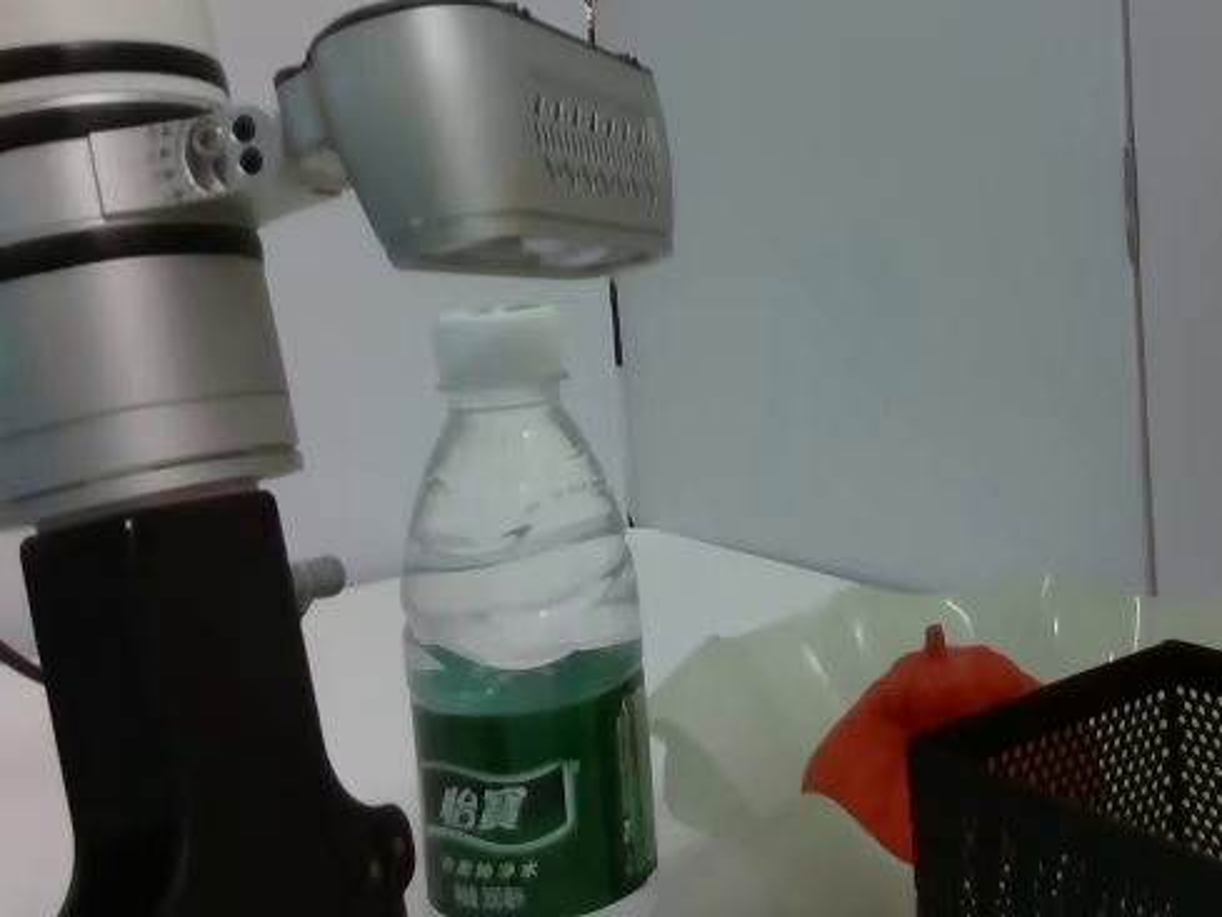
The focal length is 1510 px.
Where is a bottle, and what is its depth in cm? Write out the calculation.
Position in the image: (526, 648)
Edge pixels: (408, 620), (637, 605)
Apparent span = √((637 - 408)² + (620 - 605)²) = 229 px
Physical span ≈ 5.7 cm
Distance from the camera = focal length × physical span / apparent span = 1510 × 5.7 / 229 = 37.6 cm
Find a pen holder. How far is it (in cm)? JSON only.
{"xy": [1180, 780], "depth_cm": 29.7}
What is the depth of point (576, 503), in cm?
37.9
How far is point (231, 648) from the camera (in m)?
0.24
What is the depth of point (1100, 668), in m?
0.29
